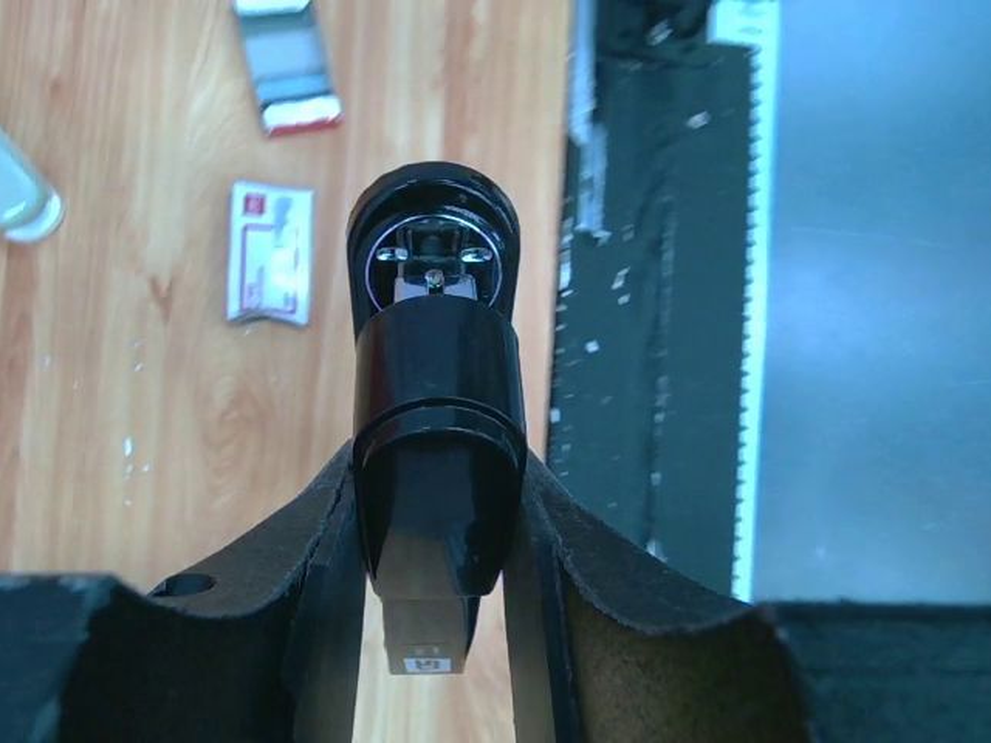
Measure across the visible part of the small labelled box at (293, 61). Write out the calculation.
Physical size ≈ 3.9 cm
Edges: (249, 72), (324, 54)
Size in pixels = sqrt((324 - 249)^2 + (72 - 54)^2) = 77 px
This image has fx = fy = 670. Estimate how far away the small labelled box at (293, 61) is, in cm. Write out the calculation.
Distance from the camera = focal length * physical size / size in pixels = 670 * 3.9 / 77 = 33.9 cm
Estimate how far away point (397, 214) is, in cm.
13.2
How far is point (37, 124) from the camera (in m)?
0.32
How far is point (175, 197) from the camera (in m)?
0.33
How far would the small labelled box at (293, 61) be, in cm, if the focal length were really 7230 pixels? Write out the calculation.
Distance from the camera = focal length * physical size / size in pixels = 7230 * 3.9 / 77 = 366.2 cm
